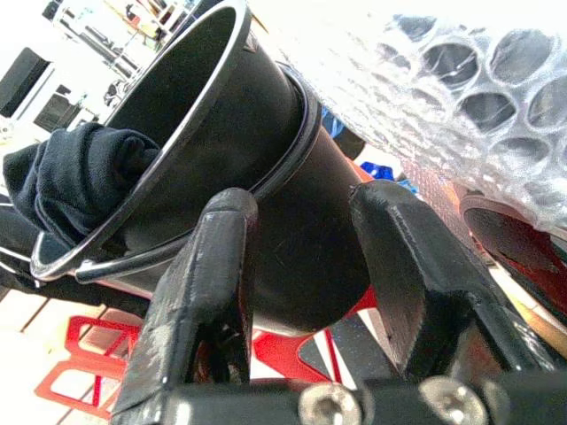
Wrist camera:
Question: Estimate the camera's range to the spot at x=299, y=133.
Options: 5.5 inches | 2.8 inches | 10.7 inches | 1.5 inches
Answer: 10.7 inches

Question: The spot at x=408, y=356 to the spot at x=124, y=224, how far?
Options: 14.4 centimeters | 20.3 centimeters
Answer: 20.3 centimeters

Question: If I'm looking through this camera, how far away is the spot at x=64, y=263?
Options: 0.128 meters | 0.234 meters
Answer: 0.234 meters

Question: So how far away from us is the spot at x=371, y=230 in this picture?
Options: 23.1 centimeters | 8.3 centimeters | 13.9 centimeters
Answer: 8.3 centimeters

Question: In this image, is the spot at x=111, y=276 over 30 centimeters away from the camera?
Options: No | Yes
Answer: No

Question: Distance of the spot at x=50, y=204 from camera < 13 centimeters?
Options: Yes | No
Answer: No

